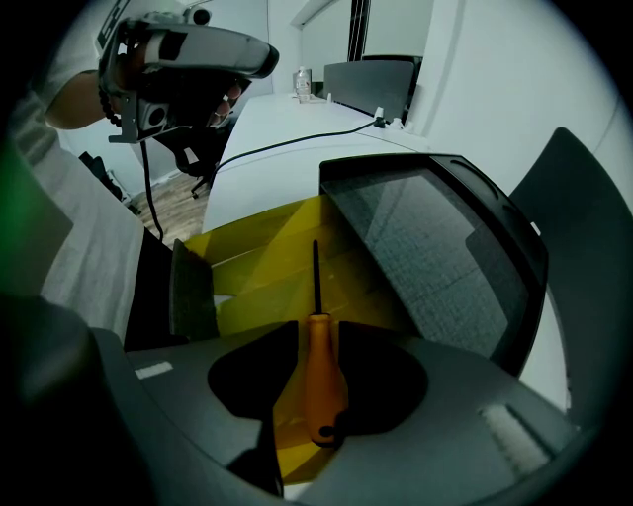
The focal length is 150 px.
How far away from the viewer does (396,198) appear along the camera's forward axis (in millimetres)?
118

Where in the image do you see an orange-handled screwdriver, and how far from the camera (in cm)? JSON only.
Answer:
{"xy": [321, 371], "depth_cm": 8.9}

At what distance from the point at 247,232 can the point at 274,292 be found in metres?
0.062

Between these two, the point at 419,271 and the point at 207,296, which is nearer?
the point at 419,271

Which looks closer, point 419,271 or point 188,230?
point 419,271

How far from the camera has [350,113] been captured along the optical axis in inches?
20.91

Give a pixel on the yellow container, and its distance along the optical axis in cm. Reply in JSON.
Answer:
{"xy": [262, 262], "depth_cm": 15.0}

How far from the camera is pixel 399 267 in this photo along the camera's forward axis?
0.281 feet

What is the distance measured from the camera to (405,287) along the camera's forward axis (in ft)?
0.259

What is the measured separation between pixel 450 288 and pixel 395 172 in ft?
0.412

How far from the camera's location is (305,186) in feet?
0.731

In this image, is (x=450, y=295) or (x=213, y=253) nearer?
(x=450, y=295)

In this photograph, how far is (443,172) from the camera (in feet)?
0.436

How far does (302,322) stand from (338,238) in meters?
0.093

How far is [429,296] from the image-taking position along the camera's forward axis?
75 millimetres

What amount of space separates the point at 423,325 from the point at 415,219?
7.9 cm

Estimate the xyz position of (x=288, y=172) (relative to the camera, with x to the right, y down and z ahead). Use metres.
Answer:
(-0.052, -0.138, 0.244)

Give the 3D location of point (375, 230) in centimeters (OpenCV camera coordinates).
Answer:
(4.0, -1.4, 10.0)

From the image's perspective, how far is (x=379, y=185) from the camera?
127mm
